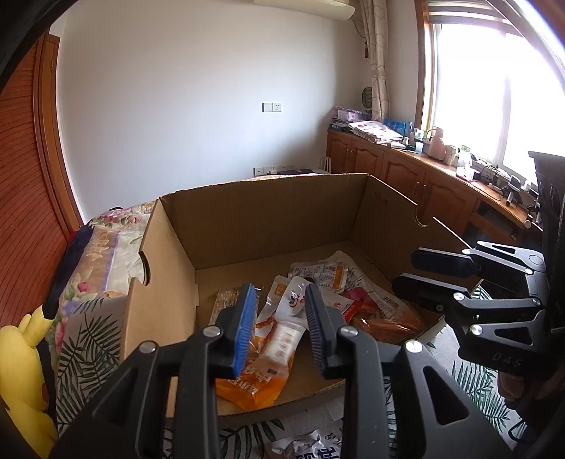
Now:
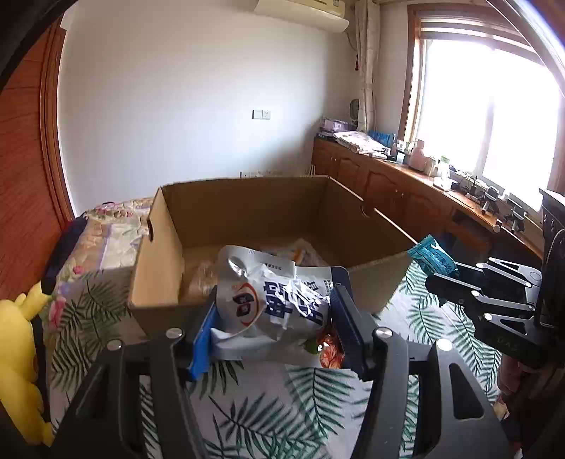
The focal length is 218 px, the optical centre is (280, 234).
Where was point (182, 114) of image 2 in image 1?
[188, 111]
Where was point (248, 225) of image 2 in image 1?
[274, 237]
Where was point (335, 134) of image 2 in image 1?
[350, 124]
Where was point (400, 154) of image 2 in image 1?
[418, 143]
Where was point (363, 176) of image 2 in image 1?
[382, 167]
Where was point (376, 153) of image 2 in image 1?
[395, 142]
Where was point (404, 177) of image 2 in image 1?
[426, 168]
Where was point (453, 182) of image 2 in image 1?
[475, 172]
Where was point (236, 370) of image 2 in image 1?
[275, 432]
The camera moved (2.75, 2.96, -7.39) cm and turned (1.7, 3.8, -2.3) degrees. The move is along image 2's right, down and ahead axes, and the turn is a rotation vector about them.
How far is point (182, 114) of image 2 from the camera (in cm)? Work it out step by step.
In image 1: (188, 111)
Lens distortion: too large to triangulate
Depth ≈ 145.3 cm
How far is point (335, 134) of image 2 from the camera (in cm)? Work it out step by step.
In image 1: (350, 124)
Lens distortion: too large to triangulate
Depth ≈ 167.0 cm
